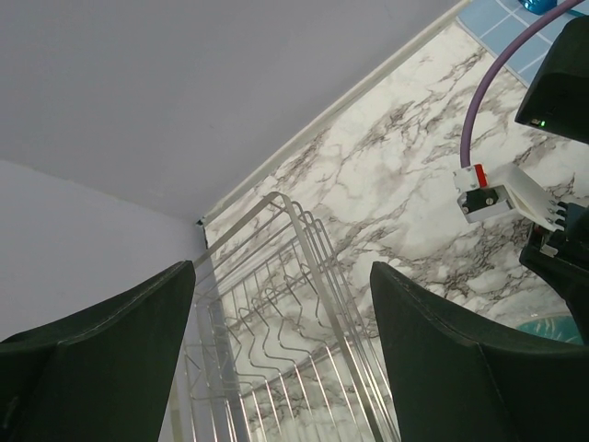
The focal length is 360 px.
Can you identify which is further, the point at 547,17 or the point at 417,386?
the point at 547,17

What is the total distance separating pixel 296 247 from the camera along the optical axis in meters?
0.563

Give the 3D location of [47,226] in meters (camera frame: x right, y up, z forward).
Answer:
(-0.353, -0.002, 0.504)

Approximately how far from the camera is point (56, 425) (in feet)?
0.226

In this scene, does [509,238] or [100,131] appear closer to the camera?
[509,238]

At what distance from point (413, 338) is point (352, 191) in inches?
17.45

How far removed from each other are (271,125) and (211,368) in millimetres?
410

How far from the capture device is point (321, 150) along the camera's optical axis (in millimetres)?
589

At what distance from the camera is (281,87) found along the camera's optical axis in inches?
22.04

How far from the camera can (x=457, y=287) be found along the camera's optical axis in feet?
1.339

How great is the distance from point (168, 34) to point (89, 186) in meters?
0.294

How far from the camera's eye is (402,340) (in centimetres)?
10.9

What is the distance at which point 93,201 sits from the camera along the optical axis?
0.589 meters

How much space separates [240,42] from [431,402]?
50.0 cm

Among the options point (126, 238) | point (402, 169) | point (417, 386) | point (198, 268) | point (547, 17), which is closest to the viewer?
point (417, 386)

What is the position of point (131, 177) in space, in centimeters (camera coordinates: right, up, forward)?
(-28.0, 8.1, 60.6)

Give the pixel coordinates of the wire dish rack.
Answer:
(276, 313)

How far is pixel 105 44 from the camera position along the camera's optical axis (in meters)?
0.429
